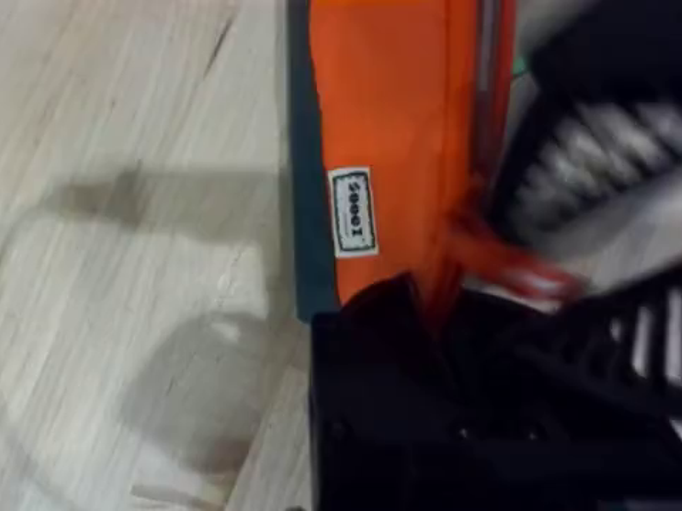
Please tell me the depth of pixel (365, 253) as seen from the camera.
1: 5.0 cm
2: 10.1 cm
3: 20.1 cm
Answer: 3
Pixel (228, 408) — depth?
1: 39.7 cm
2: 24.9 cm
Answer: 2
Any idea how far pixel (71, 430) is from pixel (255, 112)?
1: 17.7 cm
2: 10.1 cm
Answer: 1
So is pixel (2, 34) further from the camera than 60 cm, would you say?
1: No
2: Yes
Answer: 1
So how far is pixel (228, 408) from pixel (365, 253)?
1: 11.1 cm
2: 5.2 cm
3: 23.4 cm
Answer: 1
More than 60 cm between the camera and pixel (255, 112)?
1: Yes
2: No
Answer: 2
